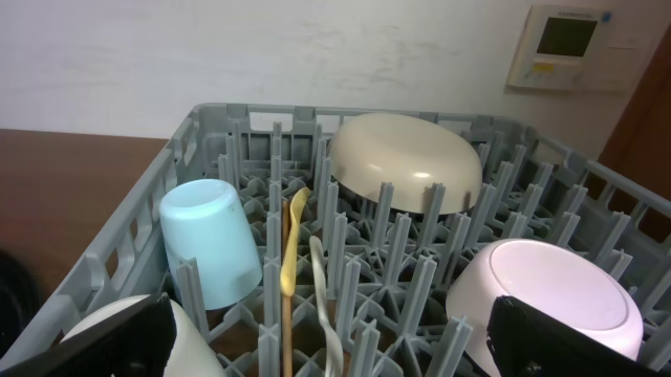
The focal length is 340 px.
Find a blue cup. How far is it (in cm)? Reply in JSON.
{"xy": [208, 236], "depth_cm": 24.0}
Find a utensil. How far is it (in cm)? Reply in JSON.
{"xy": [333, 346], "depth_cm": 23.8}
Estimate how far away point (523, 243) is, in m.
0.252
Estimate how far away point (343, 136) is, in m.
0.404
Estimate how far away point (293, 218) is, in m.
0.354
